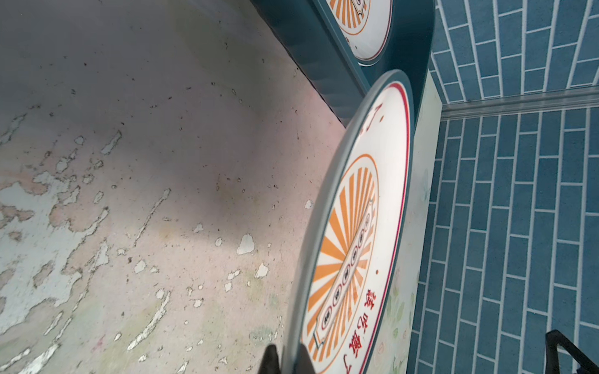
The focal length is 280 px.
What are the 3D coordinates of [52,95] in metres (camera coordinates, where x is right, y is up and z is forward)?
(-0.132, 0.046, 0.141)

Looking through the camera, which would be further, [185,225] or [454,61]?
[454,61]

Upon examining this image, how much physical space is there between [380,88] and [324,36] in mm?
133

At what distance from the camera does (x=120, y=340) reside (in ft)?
0.563

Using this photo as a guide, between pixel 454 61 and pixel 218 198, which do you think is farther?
pixel 454 61

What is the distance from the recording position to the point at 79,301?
153 millimetres

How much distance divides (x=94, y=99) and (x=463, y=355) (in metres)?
0.884

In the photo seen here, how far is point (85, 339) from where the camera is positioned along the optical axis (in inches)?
6.15

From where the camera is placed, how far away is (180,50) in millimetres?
195

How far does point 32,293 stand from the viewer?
0.137 metres

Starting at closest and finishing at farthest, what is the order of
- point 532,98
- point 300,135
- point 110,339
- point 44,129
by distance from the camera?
1. point 44,129
2. point 110,339
3. point 300,135
4. point 532,98

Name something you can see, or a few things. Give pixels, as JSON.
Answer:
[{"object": "glossy round plate", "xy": [364, 191]}]

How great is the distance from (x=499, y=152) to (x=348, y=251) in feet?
2.687

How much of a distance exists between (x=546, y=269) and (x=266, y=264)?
0.723m

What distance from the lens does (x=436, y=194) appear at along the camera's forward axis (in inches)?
33.34

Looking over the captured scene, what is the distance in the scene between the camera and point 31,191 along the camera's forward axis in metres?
0.135

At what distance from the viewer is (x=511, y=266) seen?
2.308 ft

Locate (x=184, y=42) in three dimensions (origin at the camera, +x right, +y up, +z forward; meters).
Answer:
(-0.084, 0.096, 0.197)
